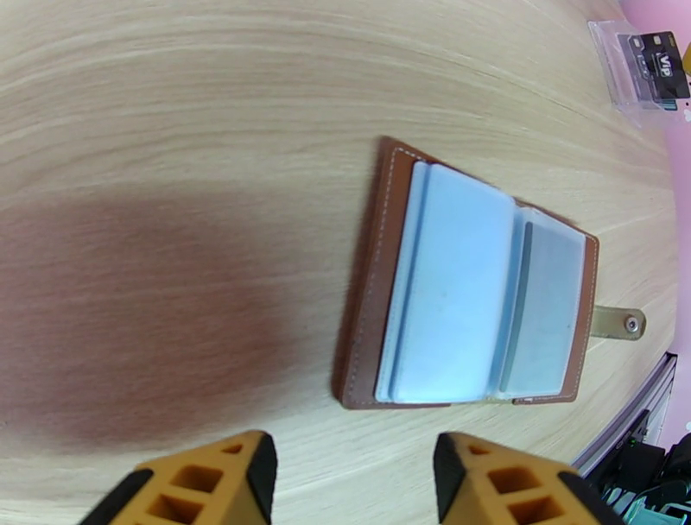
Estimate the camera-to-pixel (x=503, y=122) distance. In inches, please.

6.7 inches.

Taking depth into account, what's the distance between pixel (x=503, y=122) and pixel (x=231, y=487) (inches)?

7.8 inches.

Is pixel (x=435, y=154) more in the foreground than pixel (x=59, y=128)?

No.

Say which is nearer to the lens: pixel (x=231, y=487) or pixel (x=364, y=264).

Pixel (x=231, y=487).

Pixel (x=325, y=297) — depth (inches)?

5.2 inches.

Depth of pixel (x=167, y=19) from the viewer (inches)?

3.9 inches.

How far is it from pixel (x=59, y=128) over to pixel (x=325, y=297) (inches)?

4.7 inches.

